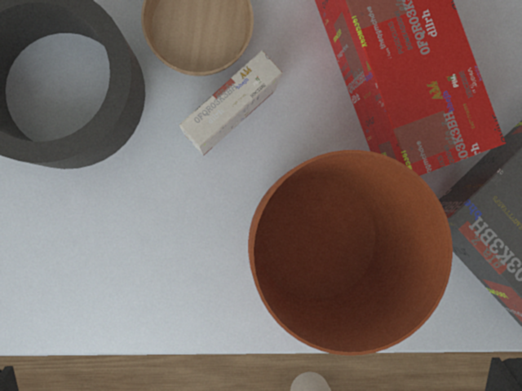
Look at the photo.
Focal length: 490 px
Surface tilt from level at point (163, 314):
0°
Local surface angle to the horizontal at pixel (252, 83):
0°
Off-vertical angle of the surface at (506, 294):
0°
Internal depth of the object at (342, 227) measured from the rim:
9.2 cm
